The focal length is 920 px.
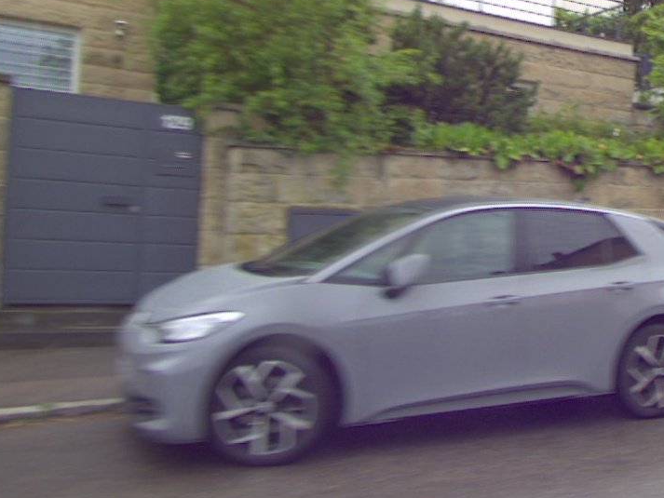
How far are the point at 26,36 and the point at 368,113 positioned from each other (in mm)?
5795

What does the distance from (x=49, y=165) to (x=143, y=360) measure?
4647 mm

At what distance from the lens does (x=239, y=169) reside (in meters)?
9.93

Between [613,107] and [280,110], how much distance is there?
7648 millimetres

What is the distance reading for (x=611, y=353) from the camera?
20.7 feet

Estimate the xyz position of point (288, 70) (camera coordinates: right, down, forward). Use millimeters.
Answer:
(-444, -1859, 10271)

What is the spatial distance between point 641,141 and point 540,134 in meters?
1.60

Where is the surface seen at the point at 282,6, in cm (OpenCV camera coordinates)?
(-49, -246, 1001)

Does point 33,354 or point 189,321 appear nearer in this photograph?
point 189,321

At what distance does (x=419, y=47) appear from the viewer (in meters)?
11.0

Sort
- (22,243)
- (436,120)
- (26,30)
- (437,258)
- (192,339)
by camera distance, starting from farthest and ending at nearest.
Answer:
1. (26,30)
2. (436,120)
3. (22,243)
4. (437,258)
5. (192,339)

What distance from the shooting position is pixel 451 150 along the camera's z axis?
10.7 metres

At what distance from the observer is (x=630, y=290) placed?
6342 mm

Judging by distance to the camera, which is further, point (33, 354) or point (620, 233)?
point (33, 354)

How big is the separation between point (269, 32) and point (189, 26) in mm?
969

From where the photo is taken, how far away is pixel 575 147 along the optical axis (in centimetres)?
1122

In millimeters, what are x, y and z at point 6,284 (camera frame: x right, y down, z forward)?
(-2903, 295, 9532)

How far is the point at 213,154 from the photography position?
1005 centimetres

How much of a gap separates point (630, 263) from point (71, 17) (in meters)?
10.0

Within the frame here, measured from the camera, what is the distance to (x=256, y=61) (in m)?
10.2

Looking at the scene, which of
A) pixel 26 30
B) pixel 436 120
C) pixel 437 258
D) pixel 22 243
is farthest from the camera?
pixel 26 30

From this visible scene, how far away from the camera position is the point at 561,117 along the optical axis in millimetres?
13514

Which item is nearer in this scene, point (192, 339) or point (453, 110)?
point (192, 339)
